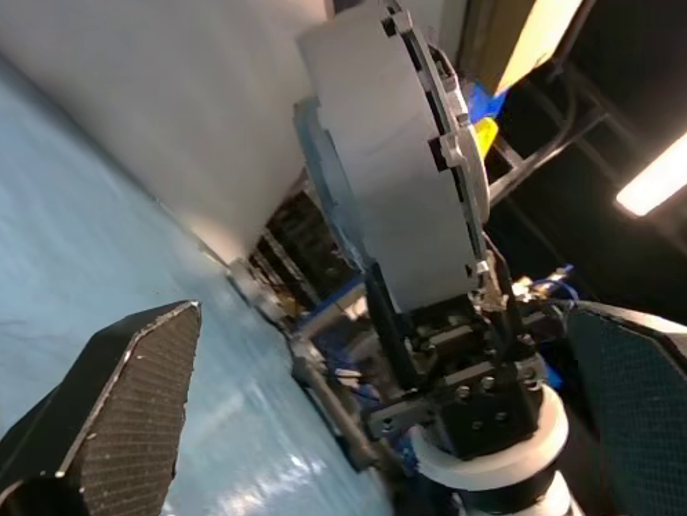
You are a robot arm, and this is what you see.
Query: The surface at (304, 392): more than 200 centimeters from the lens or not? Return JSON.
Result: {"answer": false}
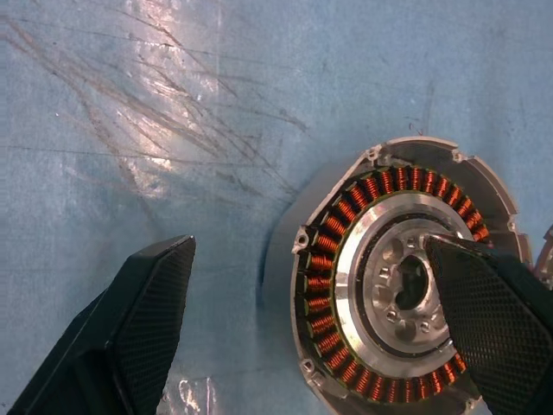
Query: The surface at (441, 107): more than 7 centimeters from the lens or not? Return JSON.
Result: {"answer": true}
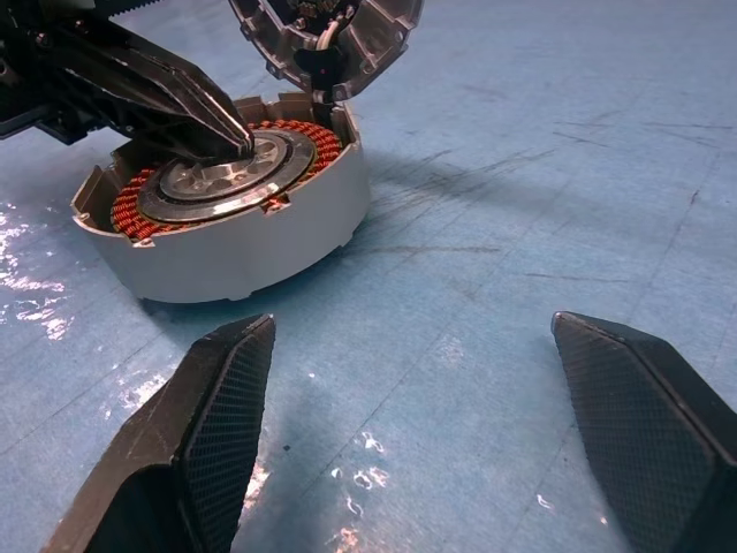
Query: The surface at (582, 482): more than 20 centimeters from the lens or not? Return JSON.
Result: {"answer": false}
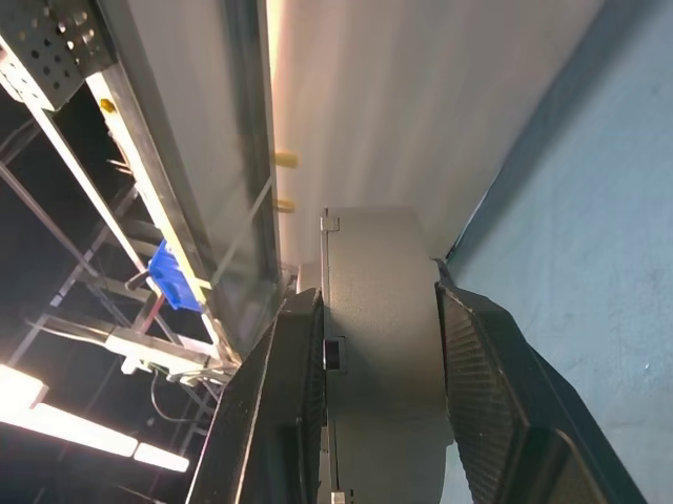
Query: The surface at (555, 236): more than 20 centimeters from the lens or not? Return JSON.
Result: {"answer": true}
